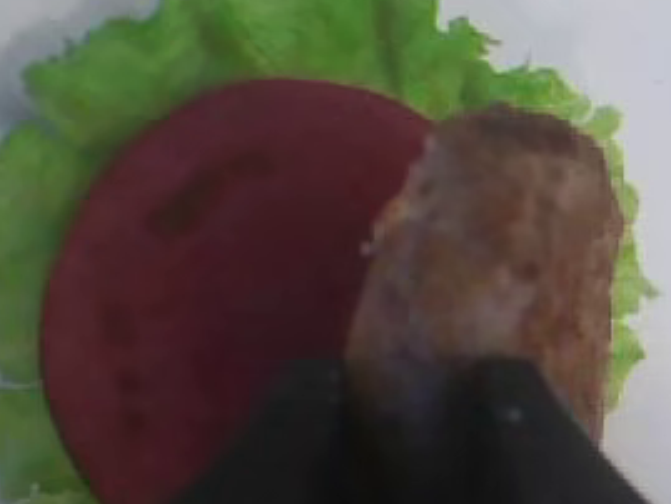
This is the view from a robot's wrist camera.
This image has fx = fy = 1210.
Query: If you stretched a string from the surface at (669, 63) straight to the surface at (268, 51), how long would it be? Use a full sentence.
Result: In the real scene, the surface at (669, 63) and the surface at (268, 51) are separated by 9.0 cm, point to point.
Query: Depth estimate for the brown patty at pixel (470, 318), please. Use a full sentence.
Result: The camera sees the brown patty at pixel (470, 318) at a depth of 11.5 cm.
Query: How far is the surface at (88, 378) from where the picture was taken? Use a full sentence.
Result: Seen from the camera, the surface at (88, 378) lies at a depth of 19.6 cm.
Query: In this image, which is closer: the surface at (669, 63) or the red tomato slice at pixel (213, 275)? Use a full sentence.
Result: In the depth comparison of the surface at (669, 63) and the red tomato slice at pixel (213, 275), the closer one is the red tomato slice at pixel (213, 275).
Query: If I'm looking through this camera, how far away is the surface at (268, 51)? Use a full sentence.
Result: From the viewpoint of this photo, the surface at (268, 51) is 20.3 cm away.
Query: distance camera the surface at (415, 111)
Use a full sentence.
Result: Measured from the camera, the surface at (415, 111) is 21.0 cm away.
Query: Work out how far the red tomato slice at pixel (213, 275) is from the brown patty at pixel (470, 318). Use a full sentence.
Result: Measured in 3D, the distance from the red tomato slice at pixel (213, 275) to the brown patty at pixel (470, 318) is 8.9 cm.
